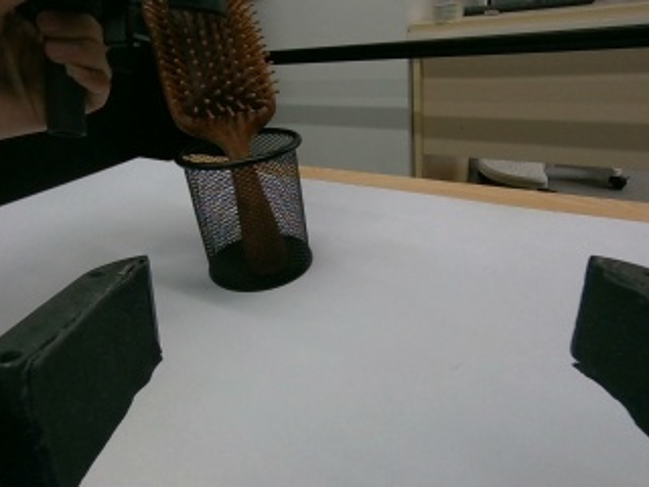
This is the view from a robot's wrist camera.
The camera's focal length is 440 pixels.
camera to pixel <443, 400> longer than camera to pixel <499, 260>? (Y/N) N
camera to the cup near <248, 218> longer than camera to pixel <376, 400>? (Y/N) Y
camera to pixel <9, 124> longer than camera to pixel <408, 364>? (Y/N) Y
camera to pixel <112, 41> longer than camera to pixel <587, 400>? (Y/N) Y
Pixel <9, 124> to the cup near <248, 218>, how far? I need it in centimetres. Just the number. 17.6
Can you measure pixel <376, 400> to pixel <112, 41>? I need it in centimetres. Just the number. 31.1
